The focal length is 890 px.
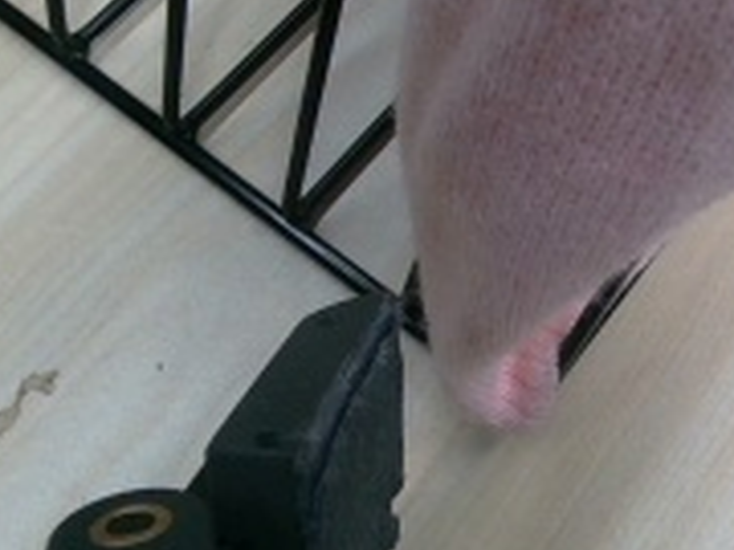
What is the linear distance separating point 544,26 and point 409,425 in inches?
4.62

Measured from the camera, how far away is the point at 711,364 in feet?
0.585

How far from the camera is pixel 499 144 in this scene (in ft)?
0.298

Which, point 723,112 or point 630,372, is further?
point 630,372

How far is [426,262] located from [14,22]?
0.510ft

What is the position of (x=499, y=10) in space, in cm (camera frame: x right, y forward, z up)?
(1.2, 8.2, 2.5)

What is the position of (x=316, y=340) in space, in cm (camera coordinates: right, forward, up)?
(-0.5, 9.4, -0.7)

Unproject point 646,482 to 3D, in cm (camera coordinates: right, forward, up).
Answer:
(5.7, 17.3, -4.3)

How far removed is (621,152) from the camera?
0.082 m

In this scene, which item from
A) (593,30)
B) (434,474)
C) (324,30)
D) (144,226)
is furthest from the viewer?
(144,226)

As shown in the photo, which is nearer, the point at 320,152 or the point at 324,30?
the point at 324,30

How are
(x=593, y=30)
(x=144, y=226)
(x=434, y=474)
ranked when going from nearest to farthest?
1. (x=593, y=30)
2. (x=434, y=474)
3. (x=144, y=226)

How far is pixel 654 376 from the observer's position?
17.9 cm

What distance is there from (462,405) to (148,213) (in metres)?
0.082

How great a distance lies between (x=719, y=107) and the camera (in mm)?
75

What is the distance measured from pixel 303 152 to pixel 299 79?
3.9 cm

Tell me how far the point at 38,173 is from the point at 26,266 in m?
0.021

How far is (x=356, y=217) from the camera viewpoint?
19.7cm

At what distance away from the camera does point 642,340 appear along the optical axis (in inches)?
7.16

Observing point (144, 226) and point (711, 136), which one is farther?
point (144, 226)

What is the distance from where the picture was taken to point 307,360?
8.9 centimetres

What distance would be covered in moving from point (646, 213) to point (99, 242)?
14.1 cm

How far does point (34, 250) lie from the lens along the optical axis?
0.204 metres
